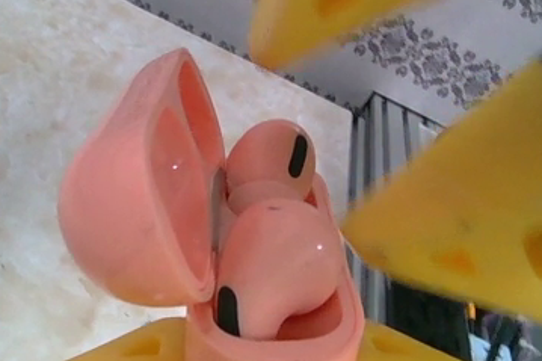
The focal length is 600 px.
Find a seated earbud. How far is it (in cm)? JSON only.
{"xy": [283, 254], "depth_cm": 7.0}
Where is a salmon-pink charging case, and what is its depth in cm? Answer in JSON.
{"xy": [141, 194], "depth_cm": 5.9}
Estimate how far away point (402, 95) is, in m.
0.753
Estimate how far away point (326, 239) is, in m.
0.072
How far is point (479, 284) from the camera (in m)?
0.090
